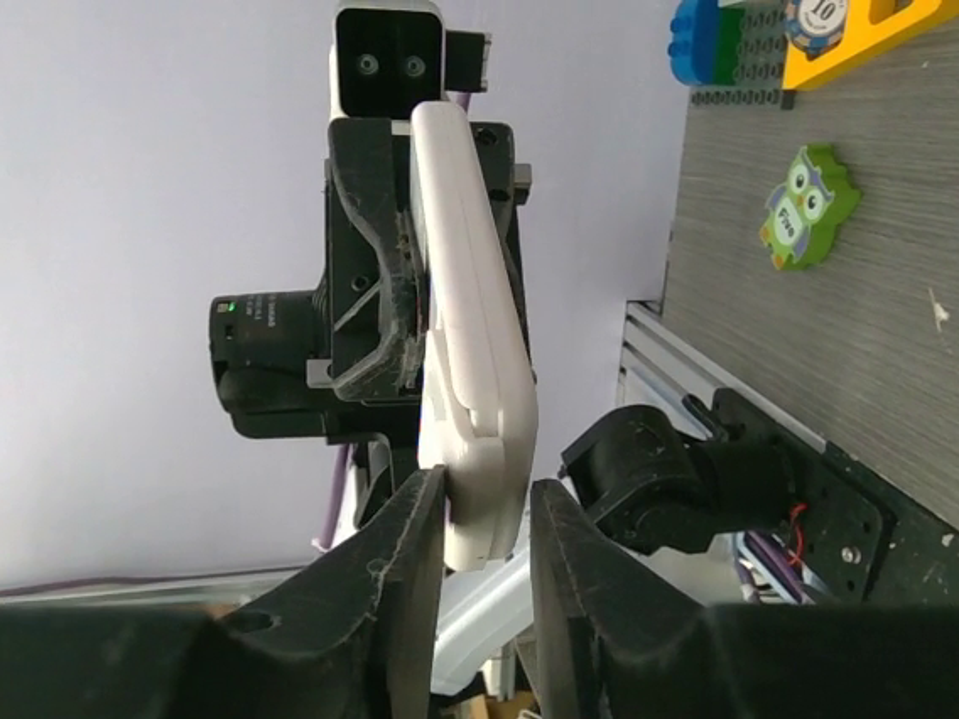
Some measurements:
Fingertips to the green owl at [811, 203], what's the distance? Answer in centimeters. 37.0 centimeters
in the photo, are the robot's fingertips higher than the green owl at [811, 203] no
